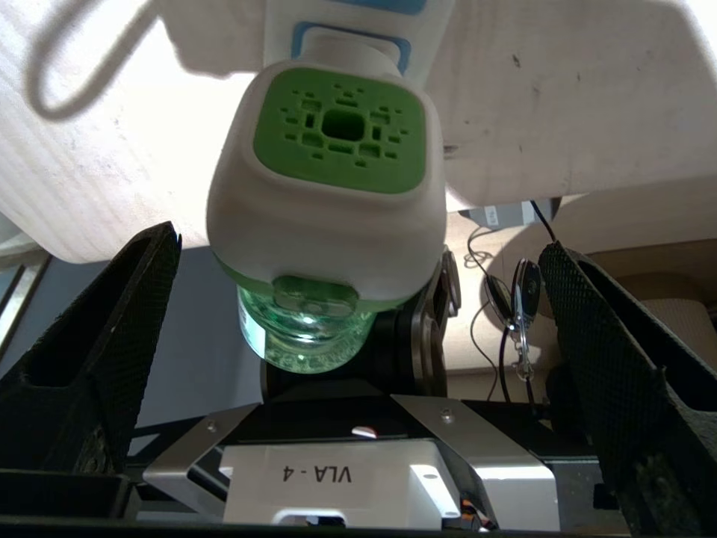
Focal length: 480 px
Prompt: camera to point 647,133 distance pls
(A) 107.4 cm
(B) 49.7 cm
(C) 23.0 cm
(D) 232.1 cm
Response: C

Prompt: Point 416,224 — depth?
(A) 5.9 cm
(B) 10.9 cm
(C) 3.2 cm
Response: B

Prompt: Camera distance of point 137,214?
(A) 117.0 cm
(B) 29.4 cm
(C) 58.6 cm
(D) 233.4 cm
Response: B

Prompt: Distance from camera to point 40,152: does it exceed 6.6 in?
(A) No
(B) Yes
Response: B

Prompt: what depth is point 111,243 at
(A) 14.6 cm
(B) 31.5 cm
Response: B

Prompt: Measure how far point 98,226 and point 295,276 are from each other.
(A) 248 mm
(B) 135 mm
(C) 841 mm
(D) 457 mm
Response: A

